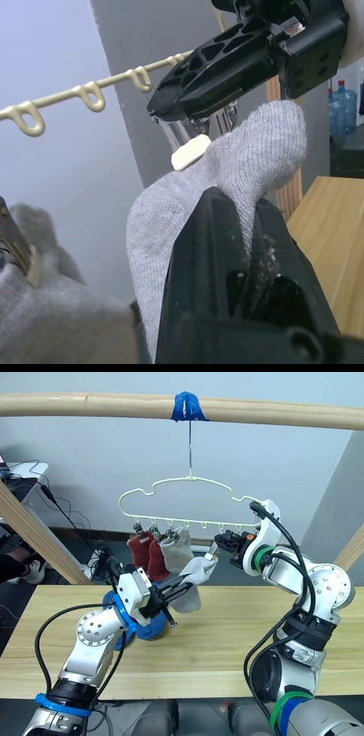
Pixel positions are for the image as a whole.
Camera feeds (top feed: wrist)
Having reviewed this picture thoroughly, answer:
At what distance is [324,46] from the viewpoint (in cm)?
12.8

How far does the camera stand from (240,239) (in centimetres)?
6.4

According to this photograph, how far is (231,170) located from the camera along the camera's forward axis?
0.271ft

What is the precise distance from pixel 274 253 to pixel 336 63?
0.396ft

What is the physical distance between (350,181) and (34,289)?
502mm

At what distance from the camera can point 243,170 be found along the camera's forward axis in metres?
0.08

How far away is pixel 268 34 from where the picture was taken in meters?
0.13

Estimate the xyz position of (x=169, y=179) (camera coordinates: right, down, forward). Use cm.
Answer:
(-0.5, -0.1, 12.5)

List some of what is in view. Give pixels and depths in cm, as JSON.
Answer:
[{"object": "silver clip", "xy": [190, 153], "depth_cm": 12.9}]

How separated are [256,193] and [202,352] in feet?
0.14

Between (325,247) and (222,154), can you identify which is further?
(325,247)

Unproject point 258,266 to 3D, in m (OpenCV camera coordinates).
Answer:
(0.017, 0.019, 0.065)

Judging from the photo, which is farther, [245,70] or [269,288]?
[245,70]

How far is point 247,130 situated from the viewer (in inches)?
3.59

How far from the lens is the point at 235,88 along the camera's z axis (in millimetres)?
140

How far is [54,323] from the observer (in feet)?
0.46

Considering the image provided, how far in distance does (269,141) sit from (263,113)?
0.56 inches

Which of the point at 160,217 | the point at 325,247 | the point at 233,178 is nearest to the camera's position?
the point at 233,178
